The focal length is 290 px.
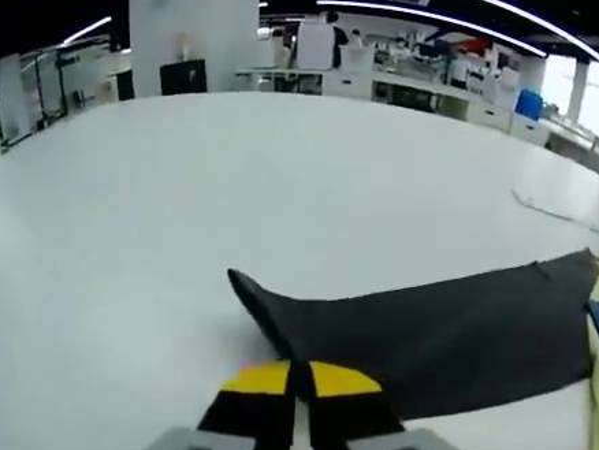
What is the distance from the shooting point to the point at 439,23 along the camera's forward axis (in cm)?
471.8

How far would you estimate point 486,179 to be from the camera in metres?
0.430

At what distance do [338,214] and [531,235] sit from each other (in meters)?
0.270

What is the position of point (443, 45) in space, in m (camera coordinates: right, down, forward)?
(3.069, -3.881, 4.732)

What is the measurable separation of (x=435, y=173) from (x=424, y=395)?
0.374 meters

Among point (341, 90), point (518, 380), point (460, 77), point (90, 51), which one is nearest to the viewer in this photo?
point (518, 380)

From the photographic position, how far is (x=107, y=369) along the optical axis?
145mm

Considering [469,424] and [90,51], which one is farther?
[90,51]

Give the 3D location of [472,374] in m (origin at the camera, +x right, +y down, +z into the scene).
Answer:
(0.119, 0.099, 0.151)

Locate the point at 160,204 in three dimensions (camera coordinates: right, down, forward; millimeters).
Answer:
(-167, -27, 320)

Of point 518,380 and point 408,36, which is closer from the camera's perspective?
point 518,380

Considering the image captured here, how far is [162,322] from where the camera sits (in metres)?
0.184

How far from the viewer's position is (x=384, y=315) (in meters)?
0.197

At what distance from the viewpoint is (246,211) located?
0.309 m

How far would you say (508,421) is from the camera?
0.117 metres

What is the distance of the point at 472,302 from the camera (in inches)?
7.94

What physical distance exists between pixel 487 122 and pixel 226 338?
2483mm

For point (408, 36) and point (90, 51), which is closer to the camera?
point (90, 51)

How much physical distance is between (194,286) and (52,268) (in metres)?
0.175

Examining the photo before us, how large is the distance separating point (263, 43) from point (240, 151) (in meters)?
2.174

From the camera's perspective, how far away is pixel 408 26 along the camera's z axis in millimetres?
4944

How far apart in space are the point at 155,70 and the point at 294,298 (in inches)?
111.20

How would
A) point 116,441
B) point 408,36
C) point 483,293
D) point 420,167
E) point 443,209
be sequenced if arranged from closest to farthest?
point 116,441 < point 483,293 < point 443,209 < point 420,167 < point 408,36
